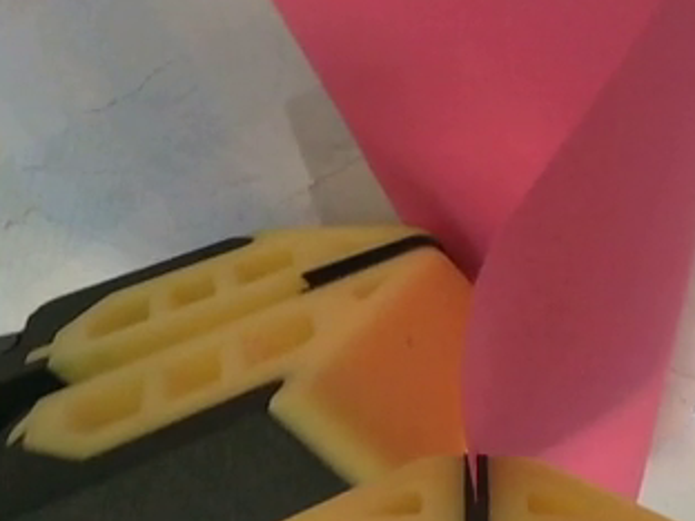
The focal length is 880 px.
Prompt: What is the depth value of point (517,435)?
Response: Point (517,435) sits about 4.6 inches away.

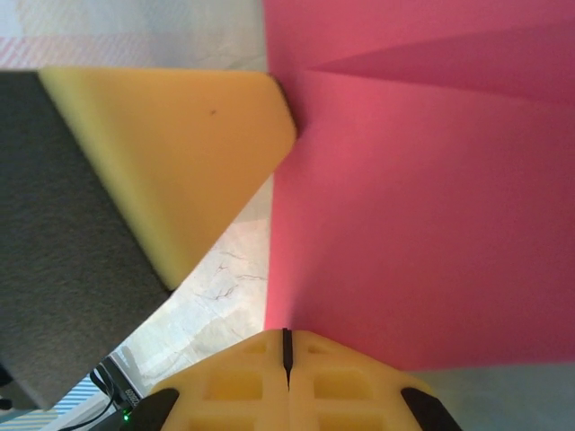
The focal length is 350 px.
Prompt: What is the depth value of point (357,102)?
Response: Point (357,102) sits about 2.5 inches away.

